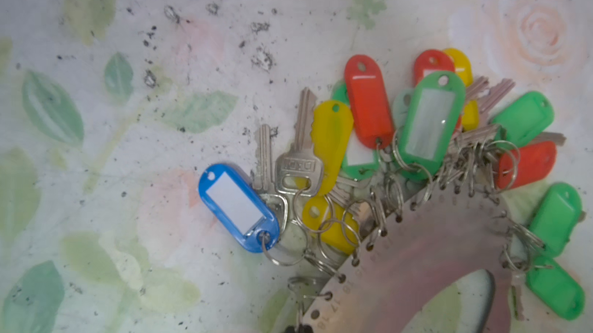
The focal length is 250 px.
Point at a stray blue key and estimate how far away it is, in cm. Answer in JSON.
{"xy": [237, 206], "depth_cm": 12.1}
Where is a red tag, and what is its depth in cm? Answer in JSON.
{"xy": [374, 127], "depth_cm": 12.9}
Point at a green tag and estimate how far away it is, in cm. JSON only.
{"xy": [558, 290], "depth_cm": 14.8}
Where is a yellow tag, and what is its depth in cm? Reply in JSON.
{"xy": [316, 212], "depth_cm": 13.1}
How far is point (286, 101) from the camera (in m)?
0.13
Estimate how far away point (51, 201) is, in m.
0.12
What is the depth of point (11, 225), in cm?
11.2
